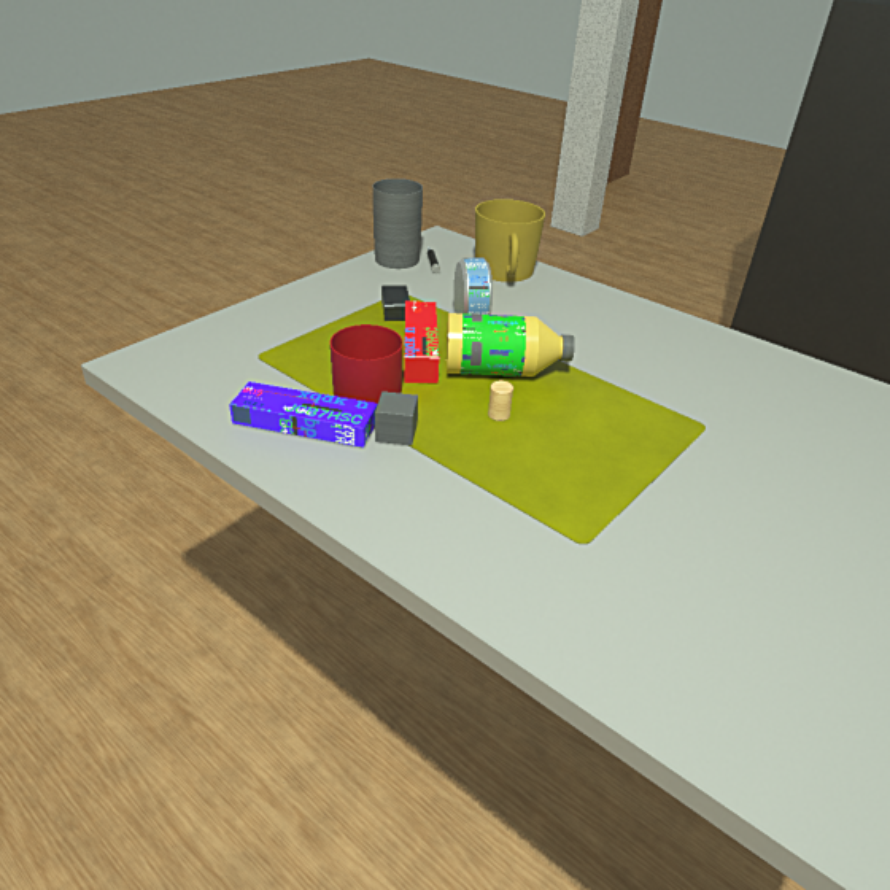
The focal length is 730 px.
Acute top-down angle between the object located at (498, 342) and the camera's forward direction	88°
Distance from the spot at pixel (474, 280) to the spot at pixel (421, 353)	13.2 cm
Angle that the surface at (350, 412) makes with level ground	0°
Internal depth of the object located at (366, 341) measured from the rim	5.8 cm
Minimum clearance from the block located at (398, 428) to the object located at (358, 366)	2.3 cm
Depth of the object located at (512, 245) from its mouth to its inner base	8.6 cm
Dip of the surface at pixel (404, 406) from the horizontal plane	1°
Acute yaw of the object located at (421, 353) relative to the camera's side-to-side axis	88°
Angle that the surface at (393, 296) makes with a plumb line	89°
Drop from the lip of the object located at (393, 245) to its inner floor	10.7 cm
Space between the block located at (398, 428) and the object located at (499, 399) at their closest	7.8 cm
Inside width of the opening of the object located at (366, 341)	7.4 cm
